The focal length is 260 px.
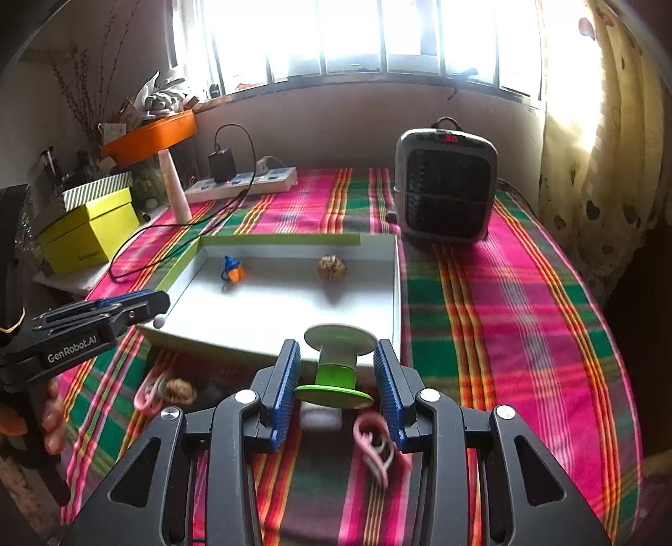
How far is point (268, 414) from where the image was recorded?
7.0 centimetres

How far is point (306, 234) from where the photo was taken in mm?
272

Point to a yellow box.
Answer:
(90,229)

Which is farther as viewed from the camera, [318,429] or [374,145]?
[374,145]

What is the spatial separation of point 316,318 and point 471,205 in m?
0.202

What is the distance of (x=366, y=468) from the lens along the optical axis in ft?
0.439

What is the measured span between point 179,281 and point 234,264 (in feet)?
0.238

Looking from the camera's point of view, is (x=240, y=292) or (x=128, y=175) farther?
(x=128, y=175)

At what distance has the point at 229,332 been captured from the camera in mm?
224

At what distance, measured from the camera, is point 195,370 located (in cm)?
19.5

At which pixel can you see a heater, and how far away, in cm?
(447, 187), 24.4 cm

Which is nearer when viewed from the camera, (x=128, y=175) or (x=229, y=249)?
(x=229, y=249)

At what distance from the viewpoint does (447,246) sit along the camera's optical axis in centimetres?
29.0

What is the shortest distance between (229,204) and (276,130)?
0.878 feet

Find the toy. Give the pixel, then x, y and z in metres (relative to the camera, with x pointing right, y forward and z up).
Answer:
[232, 271], at (-0.111, 0.267, 0.012)

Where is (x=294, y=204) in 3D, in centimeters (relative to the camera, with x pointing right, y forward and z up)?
(-6.5, 40.7, 12.6)

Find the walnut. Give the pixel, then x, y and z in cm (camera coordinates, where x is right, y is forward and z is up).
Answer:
(331, 269), at (-0.2, 24.7, 1.2)

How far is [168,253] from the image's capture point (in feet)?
1.128

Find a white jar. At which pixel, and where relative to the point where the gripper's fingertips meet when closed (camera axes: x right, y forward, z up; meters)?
(321, 418), offset (-0.009, 0.013, -0.047)

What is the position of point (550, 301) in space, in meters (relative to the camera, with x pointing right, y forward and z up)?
(0.238, 0.210, -0.022)

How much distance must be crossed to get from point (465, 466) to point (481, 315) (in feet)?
0.648

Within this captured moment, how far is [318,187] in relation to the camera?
0.455 m
